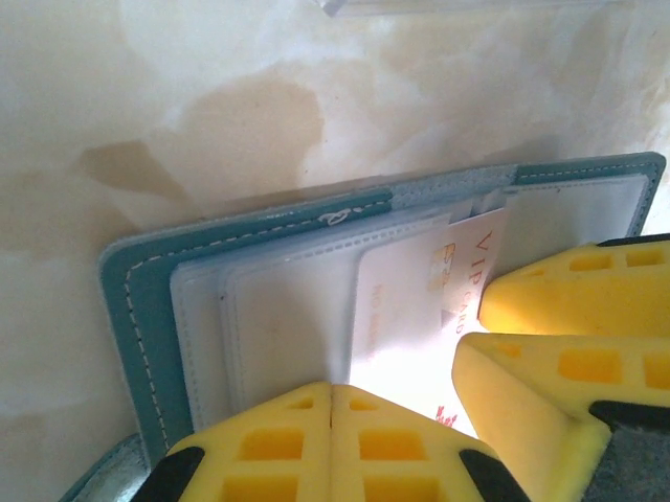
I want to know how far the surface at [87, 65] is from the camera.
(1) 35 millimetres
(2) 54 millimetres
2
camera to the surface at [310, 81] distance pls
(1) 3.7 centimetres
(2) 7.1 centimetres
2
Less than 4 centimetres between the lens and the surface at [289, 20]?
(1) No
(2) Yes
1
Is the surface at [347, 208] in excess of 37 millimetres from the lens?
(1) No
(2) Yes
2
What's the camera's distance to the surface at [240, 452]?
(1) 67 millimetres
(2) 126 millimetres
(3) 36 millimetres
1
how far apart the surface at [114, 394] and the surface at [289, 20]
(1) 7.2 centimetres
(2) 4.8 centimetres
1
